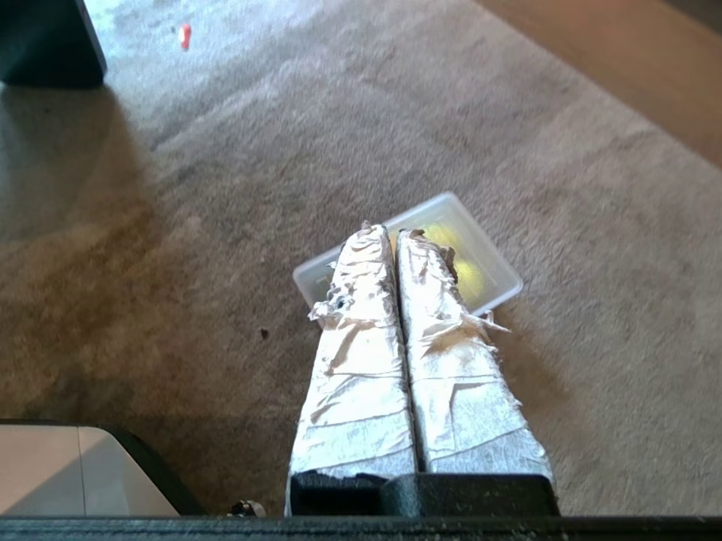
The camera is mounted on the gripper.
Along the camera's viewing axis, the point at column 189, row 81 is 91.6 cm out.
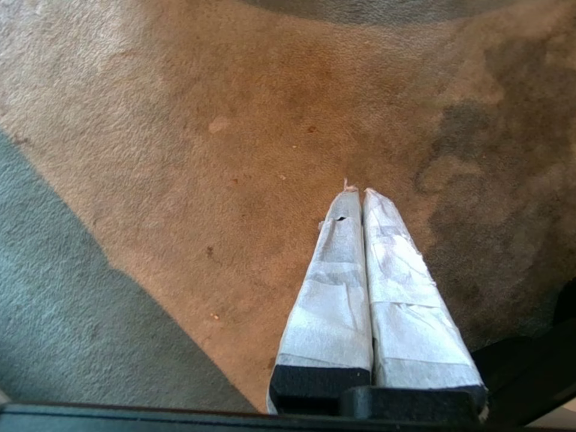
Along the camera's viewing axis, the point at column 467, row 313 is 52.2 cm out.
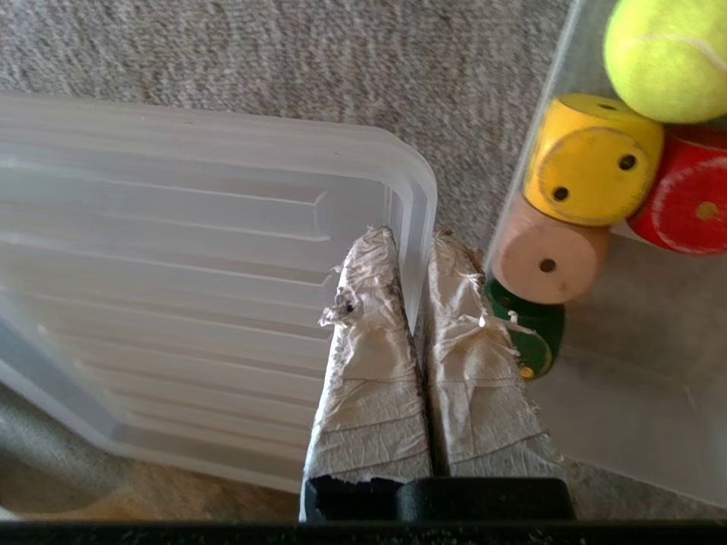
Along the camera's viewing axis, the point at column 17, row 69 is 36.1 cm out.
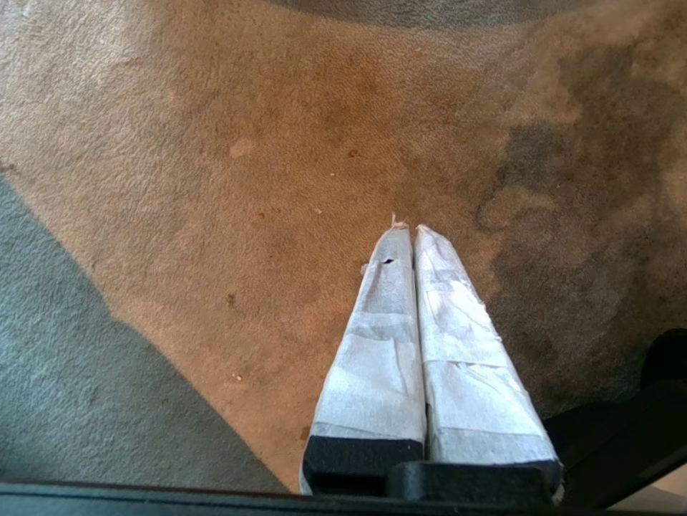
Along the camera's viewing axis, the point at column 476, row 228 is 51.4 cm out.
